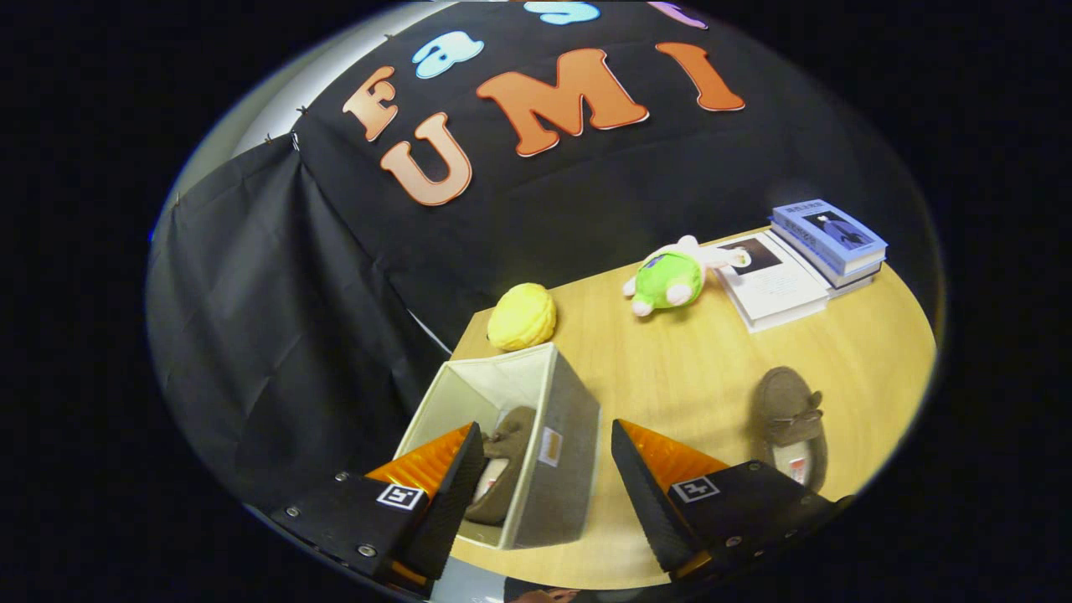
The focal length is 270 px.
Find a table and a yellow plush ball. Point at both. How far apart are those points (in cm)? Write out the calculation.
Table: pixel (695, 368), depth ≈ 36.6 cm
Yellow plush ball: pixel (522, 316), depth ≈ 54.6 cm
Offset in the image plane ≈ 28.8 cm
Depth offset = 54.6 − 36.6 = 18.0 cm
Distance = √(offset in the image plane² + depth offset²) = √(28.8² + 18.0²) = 34.0 cm
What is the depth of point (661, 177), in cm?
57.1
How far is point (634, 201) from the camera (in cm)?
63.6
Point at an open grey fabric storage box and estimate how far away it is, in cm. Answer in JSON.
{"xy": [563, 444], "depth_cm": 25.2}
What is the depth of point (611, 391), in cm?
41.4
